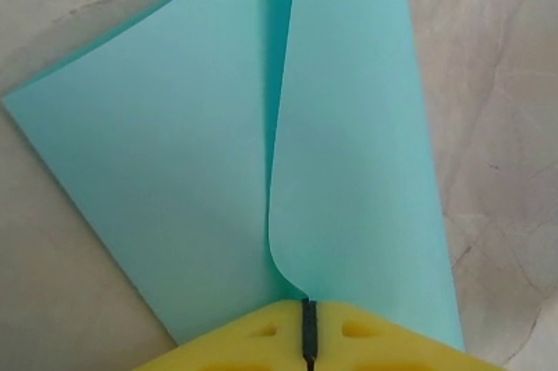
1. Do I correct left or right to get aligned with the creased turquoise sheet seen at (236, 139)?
left
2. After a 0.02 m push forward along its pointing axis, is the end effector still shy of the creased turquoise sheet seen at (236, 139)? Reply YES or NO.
NO.
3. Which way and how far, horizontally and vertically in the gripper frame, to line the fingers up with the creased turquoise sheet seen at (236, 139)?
Left by 0.012 m, up by 0.034 m.
